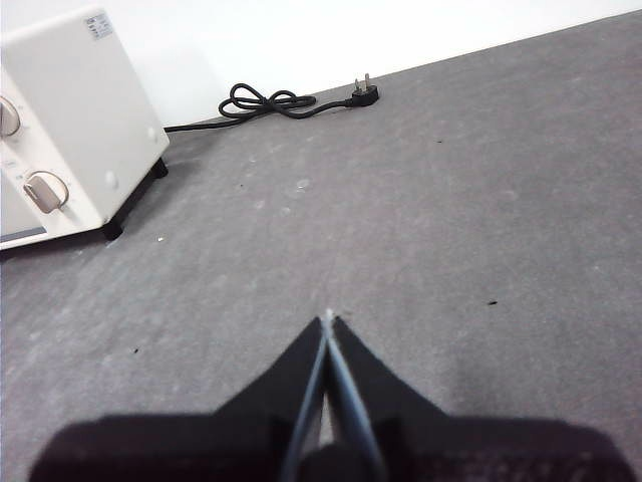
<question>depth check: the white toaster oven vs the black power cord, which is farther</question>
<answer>black power cord</answer>
